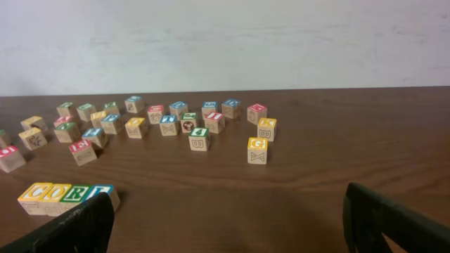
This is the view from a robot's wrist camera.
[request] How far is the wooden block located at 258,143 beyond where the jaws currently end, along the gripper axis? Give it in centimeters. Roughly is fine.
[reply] 24cm
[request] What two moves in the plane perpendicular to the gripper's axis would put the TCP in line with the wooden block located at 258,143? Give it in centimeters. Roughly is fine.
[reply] 5cm right, 10cm down
